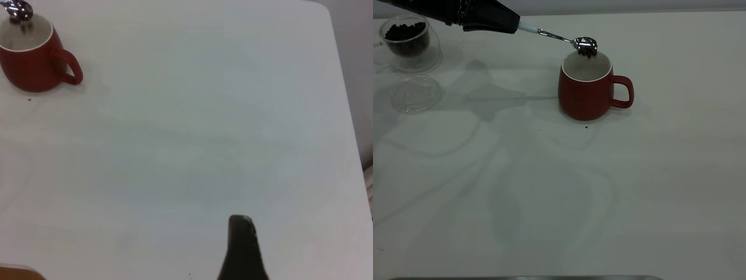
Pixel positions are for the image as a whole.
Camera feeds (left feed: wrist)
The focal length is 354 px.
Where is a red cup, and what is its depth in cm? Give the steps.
Location: (29, 67)
Edges: (32, 18), (45, 89)
Apparent size = √((45 - 32)² + (89 - 18)²) = 72 px
Actual size ≈ 10.0 cm
Depth = focal length · actual size / apparent size = 354 · 10.0 / 72 = 49.2 cm
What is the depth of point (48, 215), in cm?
45.2
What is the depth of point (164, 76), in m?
0.579
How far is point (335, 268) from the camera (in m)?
0.446
